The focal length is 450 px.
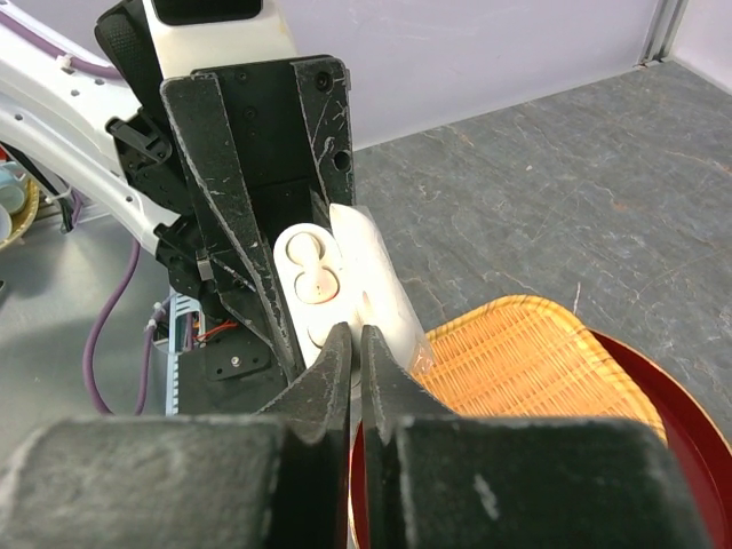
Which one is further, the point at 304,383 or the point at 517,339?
the point at 517,339

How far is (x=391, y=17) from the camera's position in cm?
63.9

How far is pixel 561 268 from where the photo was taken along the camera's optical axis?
0.503 metres

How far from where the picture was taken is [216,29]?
0.180 m

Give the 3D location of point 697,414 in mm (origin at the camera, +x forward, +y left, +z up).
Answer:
(363, -273, -114)

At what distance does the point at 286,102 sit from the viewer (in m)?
0.190

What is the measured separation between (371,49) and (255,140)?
1.815 feet

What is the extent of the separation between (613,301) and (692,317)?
7.2 centimetres

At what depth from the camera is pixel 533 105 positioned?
2.304ft

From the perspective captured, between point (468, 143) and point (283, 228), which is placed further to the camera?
point (468, 143)

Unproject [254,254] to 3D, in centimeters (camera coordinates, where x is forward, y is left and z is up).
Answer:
(16.7, 4.1, 0.8)

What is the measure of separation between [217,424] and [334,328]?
0.358 ft

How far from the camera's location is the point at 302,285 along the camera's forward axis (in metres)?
0.157

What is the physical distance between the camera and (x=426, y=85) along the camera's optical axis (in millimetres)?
730

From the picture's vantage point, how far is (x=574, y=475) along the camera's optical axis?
3.2 cm

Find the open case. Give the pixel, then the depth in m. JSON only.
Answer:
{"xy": [372, 269], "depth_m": 0.153}

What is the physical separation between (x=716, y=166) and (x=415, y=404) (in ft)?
2.194

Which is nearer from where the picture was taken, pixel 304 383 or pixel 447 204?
pixel 304 383
